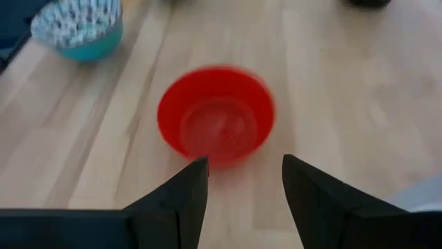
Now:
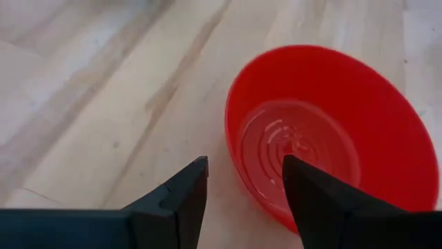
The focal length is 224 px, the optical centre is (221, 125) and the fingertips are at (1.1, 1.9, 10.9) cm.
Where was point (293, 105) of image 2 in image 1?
[212, 101]
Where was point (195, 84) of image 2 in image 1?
[151, 111]
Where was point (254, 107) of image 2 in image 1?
[185, 112]
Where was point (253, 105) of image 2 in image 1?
[184, 112]
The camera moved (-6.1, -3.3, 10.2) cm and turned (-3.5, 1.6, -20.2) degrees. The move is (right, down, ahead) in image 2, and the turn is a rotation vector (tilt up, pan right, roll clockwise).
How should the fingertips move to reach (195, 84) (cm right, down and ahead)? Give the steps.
Same point in image 1: (151, 111)
Lens distortion: small
Corrected for the turn = (151, 111) rotated by (3.5, -1.6, 20.2) degrees = (155, 72)
Disparity in x = 155 - 195 = -40 px
Pixels from centre = 155 - 221 = -66 px
Depth = (focal length * move right - pixels from centre * move ahead) / disparity = (224 * (-6.1) - (-66) * 10.2) / (-40) = (-1366.4 - (-673.2)) / (-40) = -693.2 / (-40) = 17.3 cm
Right of the camera = (x - centre x) * depth / focal length = (195 - 221) * 17.3 / 224 = -2.0 cm
Down from the camera = (y - centre y) * depth / focal length = (84 - 125) * 17.3 / 224 = -3.2 cm
Offset = (right, down, depth) - fingertips = (-2.0, -3.2, 17.3) - (1.1, 1.9, 10.9) = (-3.1, -5.1, 6.4) cm
Is that point where the fingertips would close? no
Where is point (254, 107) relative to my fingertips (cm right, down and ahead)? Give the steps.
Same point in image 1: (185, 112)
Lens distortion: small
Corrected for the turn = (185, 112) rotated by (3.5, -1.6, 20.2) degrees = (188, 85)
Disparity in x = 188 - 254 = -66 px
Pixels from centre = 188 - 221 = -33 px
Depth = (focal length * move right - pixels from centre * move ahead) / disparity = (224 * (-6.1) - (-33) * 10.2) / (-66) = (-1366.4 - (-336.6)) / (-66) = -1029.8 / (-66) = 15.6 cm
Right of the camera = (x - centre x) * depth / focal length = (254 - 221) * 15.6 / 224 = 2.3 cm
Down from the camera = (y - centre y) * depth / focal length = (107 - 125) * 15.6 / 224 = -1.3 cm
Offset = (right, down, depth) - fingertips = (2.3, -1.3, 15.6) - (1.1, 1.9, 10.9) = (1.2, -3.2, 4.7) cm
Is that point where the fingertips would close? no
